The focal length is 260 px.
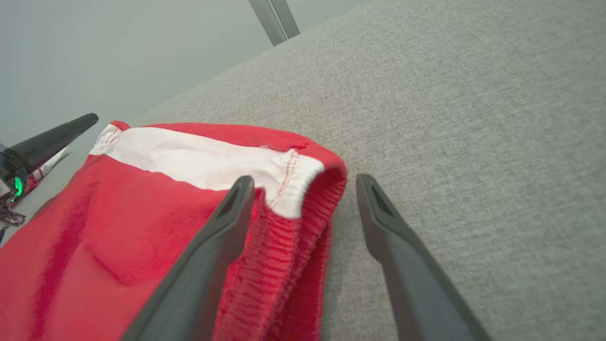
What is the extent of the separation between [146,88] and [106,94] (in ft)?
0.40

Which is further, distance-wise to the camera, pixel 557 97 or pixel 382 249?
pixel 557 97

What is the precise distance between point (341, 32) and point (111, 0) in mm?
589

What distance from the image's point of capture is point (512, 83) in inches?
5.20

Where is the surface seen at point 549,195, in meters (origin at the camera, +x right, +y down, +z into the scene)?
(0.092, 0.009, 0.097)

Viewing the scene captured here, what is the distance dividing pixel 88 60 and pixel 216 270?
81.9 centimetres

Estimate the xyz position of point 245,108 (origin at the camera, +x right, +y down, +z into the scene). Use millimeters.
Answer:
(-51, -55, 229)

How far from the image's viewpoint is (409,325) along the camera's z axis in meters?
0.06

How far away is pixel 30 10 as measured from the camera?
532 millimetres

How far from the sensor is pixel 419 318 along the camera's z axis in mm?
59

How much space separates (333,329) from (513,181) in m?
0.09

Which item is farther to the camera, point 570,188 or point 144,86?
point 144,86

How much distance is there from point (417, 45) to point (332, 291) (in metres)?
0.17

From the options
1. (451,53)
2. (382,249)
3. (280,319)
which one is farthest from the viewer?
(451,53)

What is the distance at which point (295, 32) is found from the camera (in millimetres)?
618

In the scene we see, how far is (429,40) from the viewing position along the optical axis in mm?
183

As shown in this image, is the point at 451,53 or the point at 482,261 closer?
the point at 482,261

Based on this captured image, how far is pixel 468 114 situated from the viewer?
0.13 m

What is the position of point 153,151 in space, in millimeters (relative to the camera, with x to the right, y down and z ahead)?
(-127, -16, 216)

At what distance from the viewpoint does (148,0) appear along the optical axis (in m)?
0.54

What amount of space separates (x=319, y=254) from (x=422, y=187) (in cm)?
5.5

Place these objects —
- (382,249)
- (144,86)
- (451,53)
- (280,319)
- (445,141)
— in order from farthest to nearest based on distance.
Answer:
1. (144,86)
2. (451,53)
3. (445,141)
4. (280,319)
5. (382,249)

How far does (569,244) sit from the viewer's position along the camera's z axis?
8.6 cm
